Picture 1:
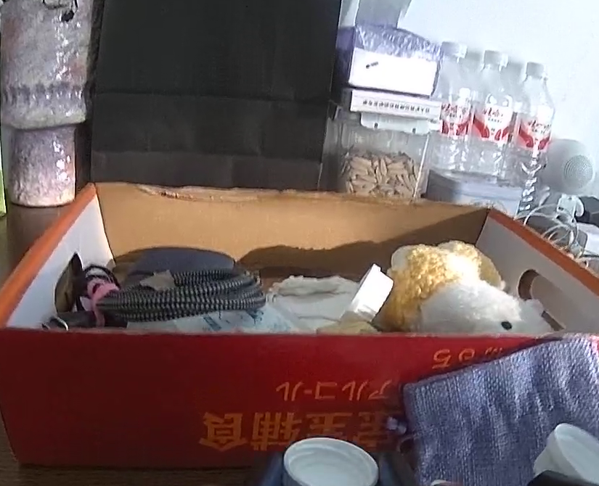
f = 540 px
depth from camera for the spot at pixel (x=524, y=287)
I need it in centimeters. 38.3
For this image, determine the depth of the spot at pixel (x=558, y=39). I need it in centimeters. 69.2
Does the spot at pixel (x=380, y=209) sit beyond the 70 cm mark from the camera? no
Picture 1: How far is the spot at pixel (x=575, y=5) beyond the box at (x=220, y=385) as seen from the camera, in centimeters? 47.3
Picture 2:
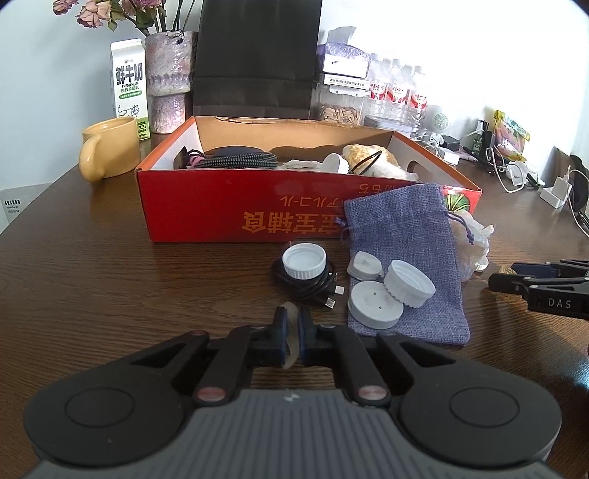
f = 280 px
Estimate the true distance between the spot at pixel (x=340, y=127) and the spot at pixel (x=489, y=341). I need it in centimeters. 36.5
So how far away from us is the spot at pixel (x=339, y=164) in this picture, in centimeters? 31.5
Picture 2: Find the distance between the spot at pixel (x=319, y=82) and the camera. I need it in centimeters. 50.2
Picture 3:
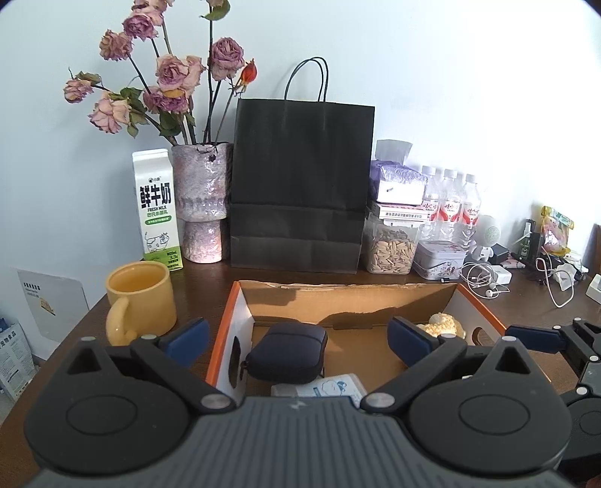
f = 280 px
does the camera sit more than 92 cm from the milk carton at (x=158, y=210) no
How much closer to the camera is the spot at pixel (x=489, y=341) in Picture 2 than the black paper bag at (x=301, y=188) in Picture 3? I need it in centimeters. 33.9
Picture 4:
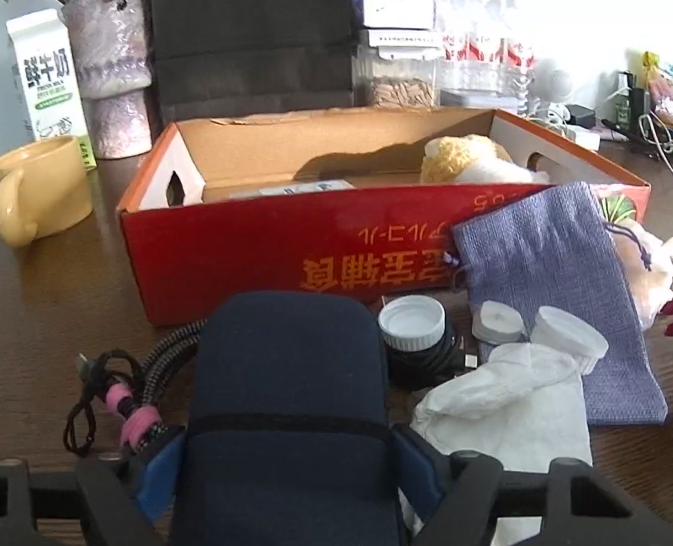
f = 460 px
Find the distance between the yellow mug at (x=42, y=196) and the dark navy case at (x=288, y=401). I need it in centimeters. 33.9
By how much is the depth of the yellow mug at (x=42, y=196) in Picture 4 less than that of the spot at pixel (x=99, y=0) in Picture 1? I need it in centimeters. 19.5
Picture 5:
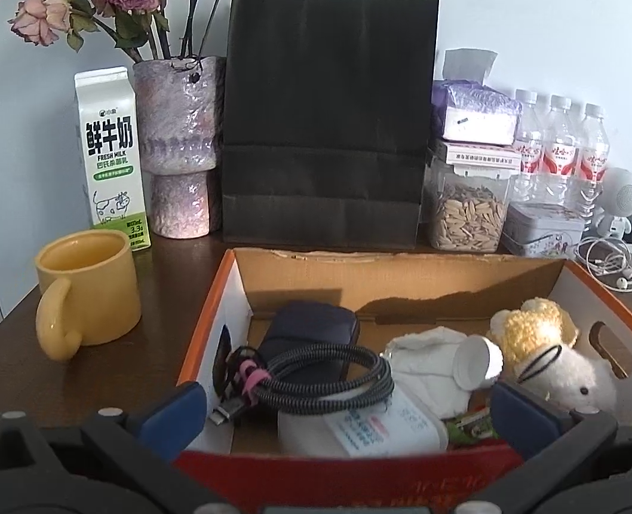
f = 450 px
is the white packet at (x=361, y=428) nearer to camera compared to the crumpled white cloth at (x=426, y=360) yes
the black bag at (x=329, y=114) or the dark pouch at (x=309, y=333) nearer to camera dark pouch
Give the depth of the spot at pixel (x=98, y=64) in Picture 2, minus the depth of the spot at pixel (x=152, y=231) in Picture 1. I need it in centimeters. 7.2
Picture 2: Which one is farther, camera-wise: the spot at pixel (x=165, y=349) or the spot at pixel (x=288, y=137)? spot at pixel (x=288, y=137)
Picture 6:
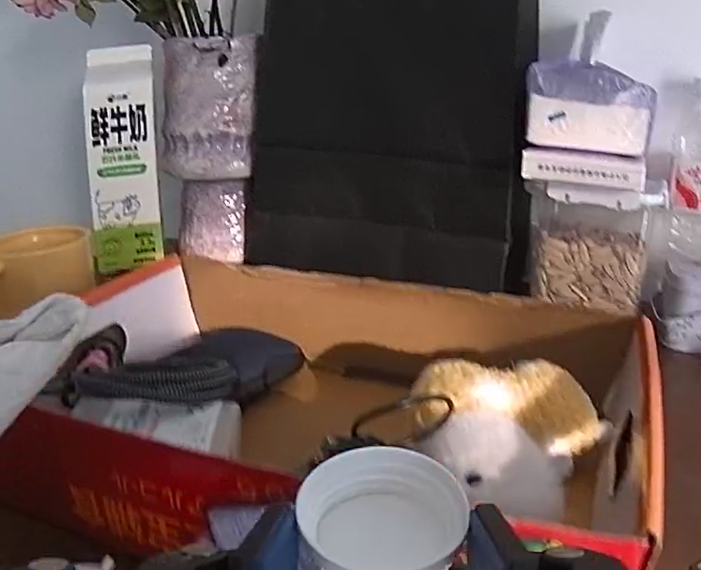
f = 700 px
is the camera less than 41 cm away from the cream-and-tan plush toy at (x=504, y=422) yes
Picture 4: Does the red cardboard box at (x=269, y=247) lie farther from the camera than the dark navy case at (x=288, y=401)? yes
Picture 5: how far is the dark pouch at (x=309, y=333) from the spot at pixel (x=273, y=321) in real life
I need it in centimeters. 4.1
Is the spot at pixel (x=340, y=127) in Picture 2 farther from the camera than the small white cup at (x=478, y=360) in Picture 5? yes
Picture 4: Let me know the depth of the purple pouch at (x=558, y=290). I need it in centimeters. 23.6
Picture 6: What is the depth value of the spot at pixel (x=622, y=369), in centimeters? 40.4
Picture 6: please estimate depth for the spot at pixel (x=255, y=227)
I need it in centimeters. 70.8
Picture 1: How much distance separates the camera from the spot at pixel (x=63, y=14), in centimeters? 50.9
